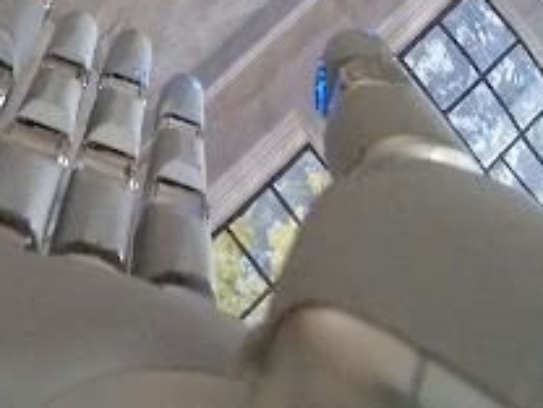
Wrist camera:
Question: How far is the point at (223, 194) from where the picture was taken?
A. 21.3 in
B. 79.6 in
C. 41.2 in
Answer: A

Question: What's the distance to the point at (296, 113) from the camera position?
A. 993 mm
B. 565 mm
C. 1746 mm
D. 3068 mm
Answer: B

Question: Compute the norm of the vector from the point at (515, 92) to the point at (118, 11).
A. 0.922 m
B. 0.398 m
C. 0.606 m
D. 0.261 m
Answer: B

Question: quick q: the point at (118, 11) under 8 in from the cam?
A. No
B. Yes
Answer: A

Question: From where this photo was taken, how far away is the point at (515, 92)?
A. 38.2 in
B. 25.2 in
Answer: B

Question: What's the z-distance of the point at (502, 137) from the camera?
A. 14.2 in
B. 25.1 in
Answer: B

